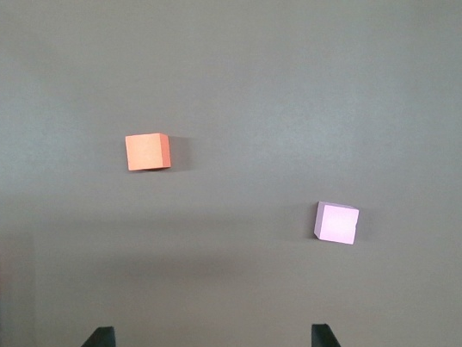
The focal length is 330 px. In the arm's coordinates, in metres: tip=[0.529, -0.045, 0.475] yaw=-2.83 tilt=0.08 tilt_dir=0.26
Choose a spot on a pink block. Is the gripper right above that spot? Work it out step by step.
Pink block: pixel (336, 219)
Going straight down, the gripper lands at: (249, 211)
Offset right in the image ≈ 0.152 m
Offset up in the image ≈ -0.008 m
Image right, in the arm's axes = (cos(yaw), sin(yaw)) = (cos(-2.83), sin(-2.83)) = (-0.952, -0.307)
Image up, in the arm's axes = (-sin(yaw), cos(yaw)) = (0.307, -0.952)
Move = offset right × image right + offset up × image up = 0.152 × (-0.952, -0.307) + (-0.008) × (0.307, -0.952) = (-0.147, -0.039) m
Goal = tip + move = (0.529, -0.045) + (-0.147, -0.039) = (0.382, -0.084) m
Distance to move = √((-0.147)² + (-0.039)²) = 0.152 m
Lined up (within 0.02 m)? 0.152 ≥ 0.02, so no
